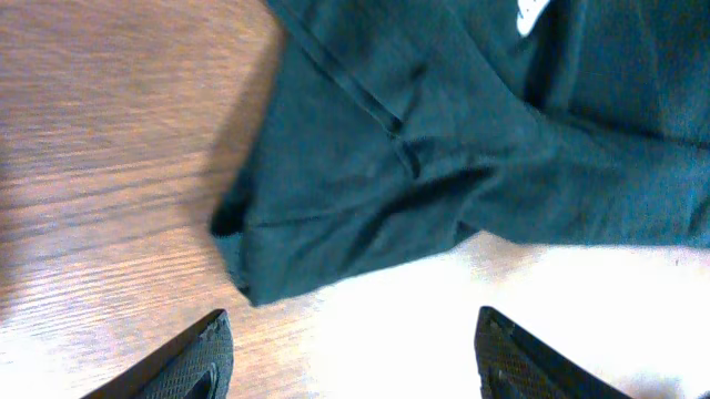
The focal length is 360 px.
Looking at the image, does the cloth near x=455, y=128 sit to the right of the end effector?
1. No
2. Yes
2
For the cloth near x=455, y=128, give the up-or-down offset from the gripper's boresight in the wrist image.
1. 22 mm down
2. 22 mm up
2
